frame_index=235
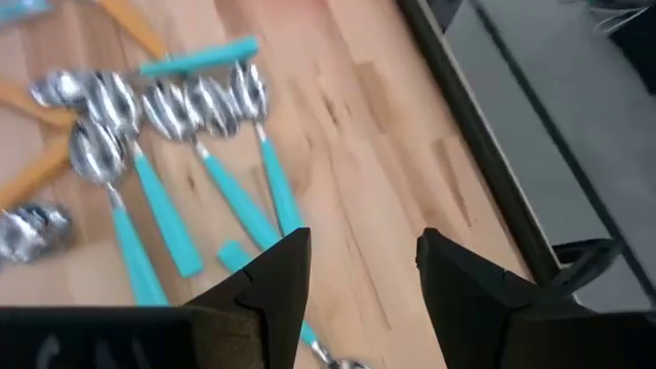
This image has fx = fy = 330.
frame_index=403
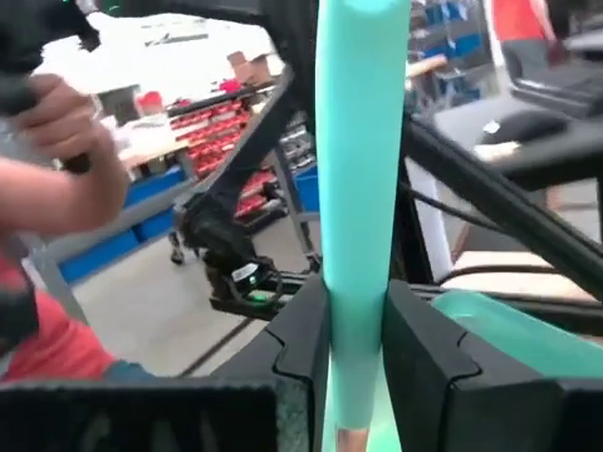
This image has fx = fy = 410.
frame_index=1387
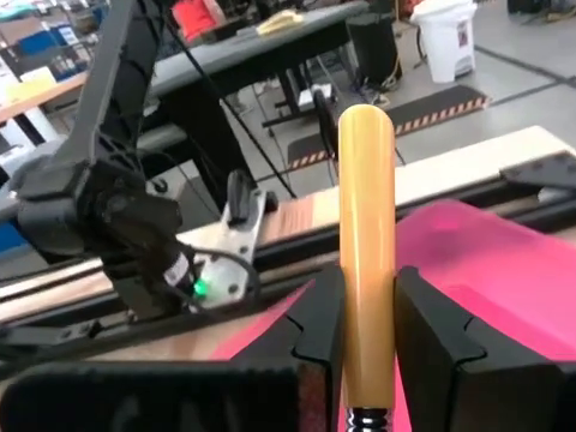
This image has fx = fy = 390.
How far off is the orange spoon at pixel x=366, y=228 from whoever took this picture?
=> Around 10.3 centimeters
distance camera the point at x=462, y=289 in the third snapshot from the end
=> Around 7.4 centimeters
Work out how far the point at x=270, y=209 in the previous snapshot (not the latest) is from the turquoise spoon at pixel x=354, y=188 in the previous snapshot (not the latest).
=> Around 329.3 centimeters
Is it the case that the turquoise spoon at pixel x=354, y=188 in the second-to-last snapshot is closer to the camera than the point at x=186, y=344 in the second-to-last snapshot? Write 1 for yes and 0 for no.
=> 1
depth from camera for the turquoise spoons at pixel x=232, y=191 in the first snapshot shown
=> Around 30.0 centimeters
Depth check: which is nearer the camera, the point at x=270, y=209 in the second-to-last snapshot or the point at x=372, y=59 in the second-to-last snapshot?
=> The point at x=372, y=59 in the second-to-last snapshot
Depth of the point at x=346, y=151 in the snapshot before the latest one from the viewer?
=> Around 7.8 centimeters
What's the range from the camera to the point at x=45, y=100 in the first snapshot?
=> Around 27.7 centimeters
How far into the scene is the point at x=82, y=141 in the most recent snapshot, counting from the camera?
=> Around 29.6 centimeters
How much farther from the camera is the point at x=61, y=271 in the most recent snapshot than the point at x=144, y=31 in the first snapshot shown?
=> 17.8 centimeters
